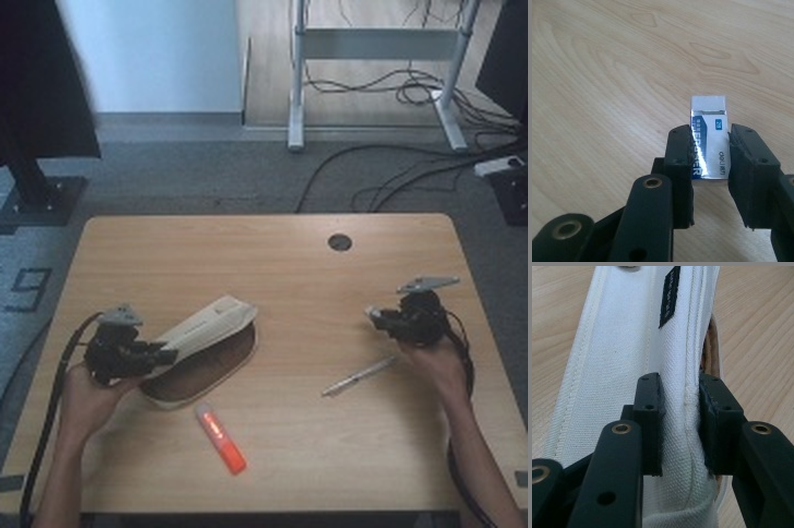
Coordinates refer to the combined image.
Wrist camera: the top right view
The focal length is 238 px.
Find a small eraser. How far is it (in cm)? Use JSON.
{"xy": [709, 128], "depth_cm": 9.6}
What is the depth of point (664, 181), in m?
0.07
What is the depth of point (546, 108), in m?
0.17
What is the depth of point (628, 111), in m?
0.17
